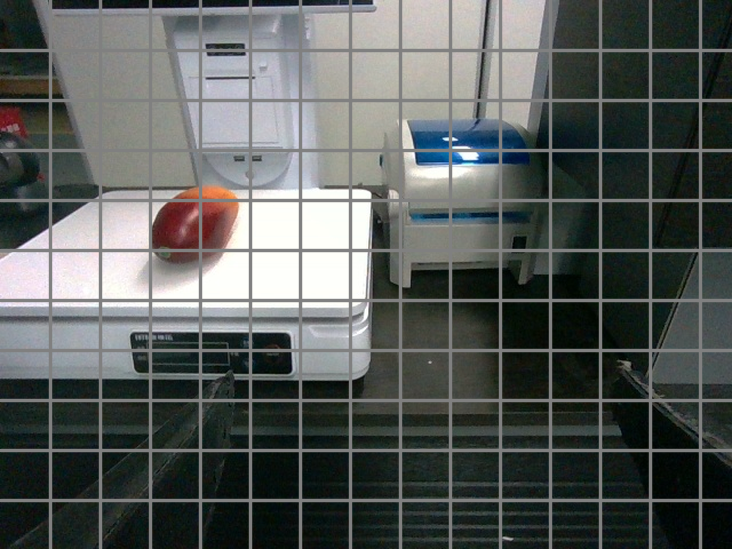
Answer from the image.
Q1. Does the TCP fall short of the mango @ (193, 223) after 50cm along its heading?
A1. No.

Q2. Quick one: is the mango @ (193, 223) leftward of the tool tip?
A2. Yes.

